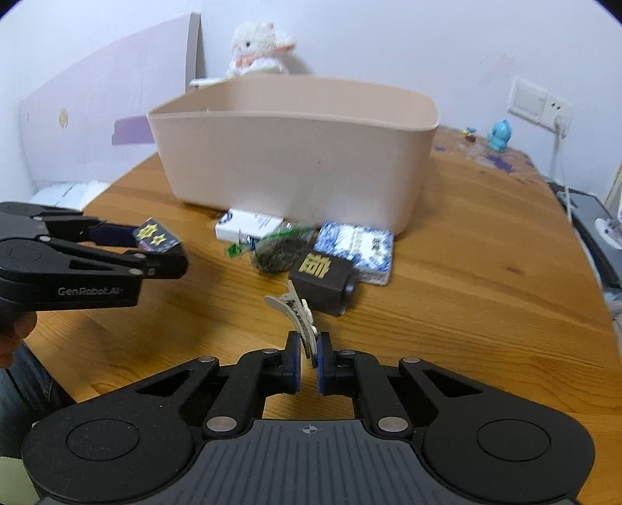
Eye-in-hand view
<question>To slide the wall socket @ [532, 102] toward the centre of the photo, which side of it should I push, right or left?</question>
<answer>Right.</answer>
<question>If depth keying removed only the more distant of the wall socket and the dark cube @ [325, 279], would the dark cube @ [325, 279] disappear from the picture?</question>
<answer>No.</answer>
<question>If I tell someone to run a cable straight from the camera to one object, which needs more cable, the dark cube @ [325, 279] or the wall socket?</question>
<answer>The wall socket.</answer>
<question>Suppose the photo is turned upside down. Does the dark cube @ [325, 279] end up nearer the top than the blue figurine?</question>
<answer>Yes.</answer>
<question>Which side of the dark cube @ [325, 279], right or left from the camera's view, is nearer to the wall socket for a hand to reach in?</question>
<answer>Right.</answer>
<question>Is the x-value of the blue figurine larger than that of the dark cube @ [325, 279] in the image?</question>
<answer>Yes.</answer>
